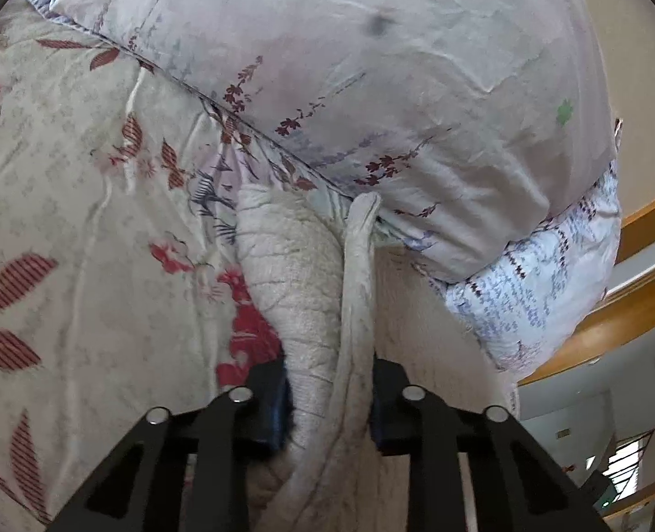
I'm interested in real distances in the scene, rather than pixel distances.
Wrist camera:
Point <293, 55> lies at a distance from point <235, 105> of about 5.0 cm.
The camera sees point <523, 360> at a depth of 38.4 cm.
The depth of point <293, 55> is 10.8 cm.
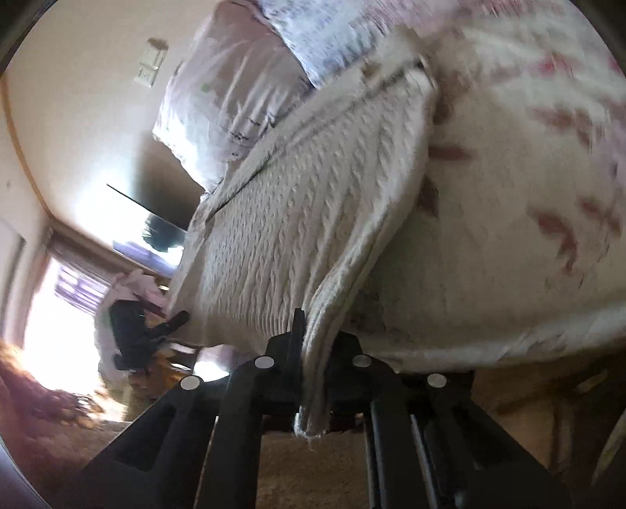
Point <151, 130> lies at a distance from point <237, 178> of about 60.2 cm.
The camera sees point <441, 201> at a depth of 11.1 cm.
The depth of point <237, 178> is 48.8 cm.
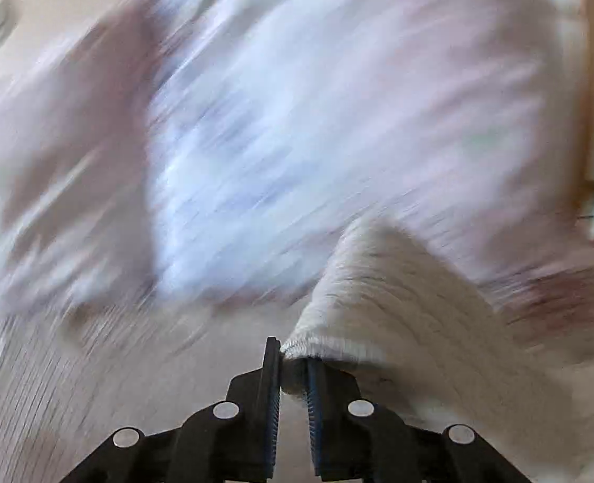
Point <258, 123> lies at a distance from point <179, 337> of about 19.4 cm.
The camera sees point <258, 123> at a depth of 24.7 cm.
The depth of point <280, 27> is 23.5 cm.
